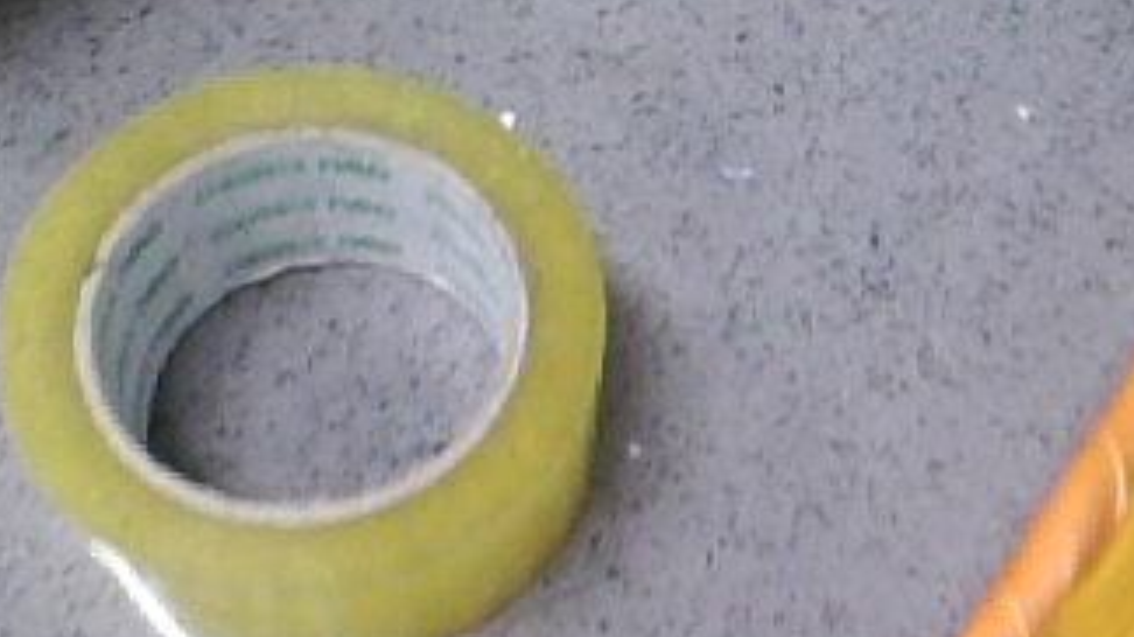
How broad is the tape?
About 115 millimeters.
